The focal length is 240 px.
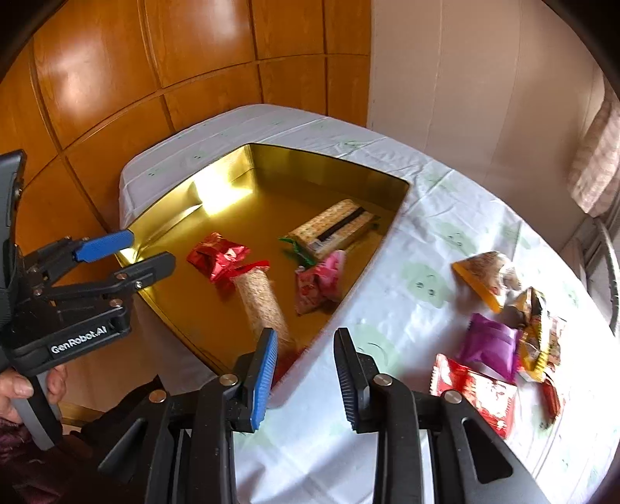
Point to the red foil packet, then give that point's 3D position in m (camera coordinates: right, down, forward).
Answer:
[217, 254], at (-0.088, -0.017, 0.231)

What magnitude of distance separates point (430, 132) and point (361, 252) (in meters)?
1.242

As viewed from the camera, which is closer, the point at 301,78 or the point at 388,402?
the point at 388,402

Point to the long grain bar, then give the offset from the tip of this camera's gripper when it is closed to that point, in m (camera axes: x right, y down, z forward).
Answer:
(262,301), offset (-0.036, -0.011, 0.065)

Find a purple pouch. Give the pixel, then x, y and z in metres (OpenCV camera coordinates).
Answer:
(490, 345), at (0.162, 0.065, 0.153)

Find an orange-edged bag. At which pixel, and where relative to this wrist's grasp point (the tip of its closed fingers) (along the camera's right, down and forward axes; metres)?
(486, 277), offset (0.193, -0.029, 0.070)

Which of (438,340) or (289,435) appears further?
(438,340)

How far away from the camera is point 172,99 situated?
0.545 meters

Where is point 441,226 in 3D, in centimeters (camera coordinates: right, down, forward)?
(17.9, -5.7, 27.1)

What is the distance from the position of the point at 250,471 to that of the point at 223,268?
0.191m

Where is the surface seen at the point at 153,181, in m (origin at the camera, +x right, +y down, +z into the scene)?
(-0.318, -0.188, 0.403)

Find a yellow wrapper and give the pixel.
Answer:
(537, 330)

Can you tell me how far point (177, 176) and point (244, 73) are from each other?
1.982 ft

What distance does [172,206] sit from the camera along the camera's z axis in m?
0.293

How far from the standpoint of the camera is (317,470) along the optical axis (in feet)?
0.441

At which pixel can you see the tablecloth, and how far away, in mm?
(426,271), 234 mm

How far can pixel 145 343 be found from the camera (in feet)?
0.676

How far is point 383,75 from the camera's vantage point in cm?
96.8

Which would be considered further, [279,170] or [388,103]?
[388,103]

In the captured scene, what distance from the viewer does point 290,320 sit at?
0.702ft

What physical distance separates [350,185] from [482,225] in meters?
0.208

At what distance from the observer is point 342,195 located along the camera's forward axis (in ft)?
1.034

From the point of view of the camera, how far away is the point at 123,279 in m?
0.113
